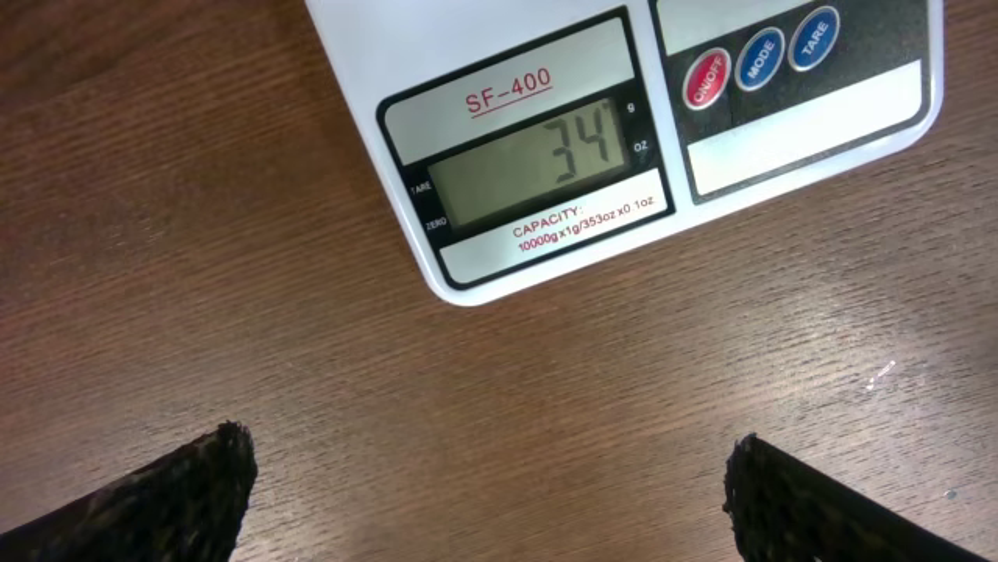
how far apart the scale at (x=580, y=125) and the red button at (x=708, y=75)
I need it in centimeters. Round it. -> Roughly 4 centimeters in a straight line.
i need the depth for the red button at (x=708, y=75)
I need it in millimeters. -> About 133 millimeters.
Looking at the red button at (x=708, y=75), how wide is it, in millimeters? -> The red button at (x=708, y=75): about 11 millimeters.
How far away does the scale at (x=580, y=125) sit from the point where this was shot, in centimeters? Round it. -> 14 centimeters.
